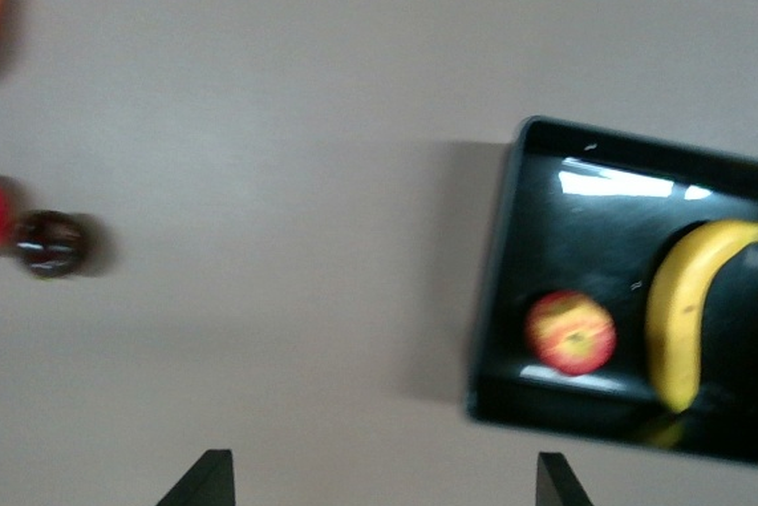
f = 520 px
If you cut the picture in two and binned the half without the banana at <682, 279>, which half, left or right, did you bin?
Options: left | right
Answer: left
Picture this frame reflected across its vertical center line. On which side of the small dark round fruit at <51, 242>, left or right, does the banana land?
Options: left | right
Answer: left
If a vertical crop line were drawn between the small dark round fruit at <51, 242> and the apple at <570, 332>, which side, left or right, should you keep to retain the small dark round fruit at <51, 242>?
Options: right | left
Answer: left
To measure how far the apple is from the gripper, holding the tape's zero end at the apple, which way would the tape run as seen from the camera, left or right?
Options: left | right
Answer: left
